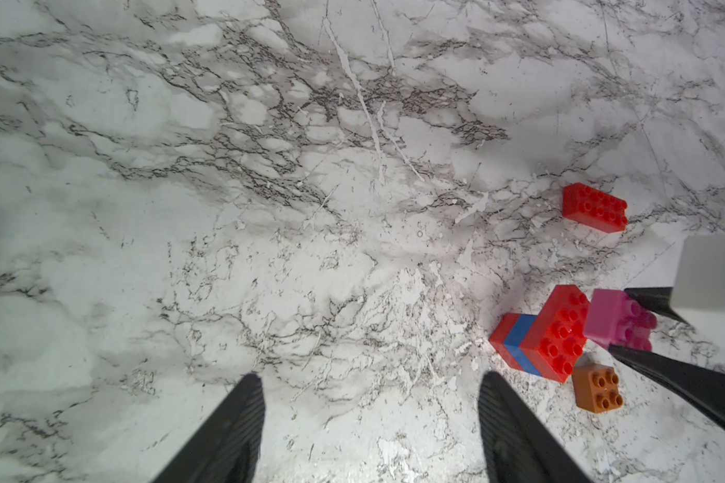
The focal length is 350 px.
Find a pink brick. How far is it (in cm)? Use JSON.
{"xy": [619, 322], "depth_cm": 20.1}
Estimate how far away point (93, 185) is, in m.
0.232
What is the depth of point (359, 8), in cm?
33.2
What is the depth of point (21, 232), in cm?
21.5
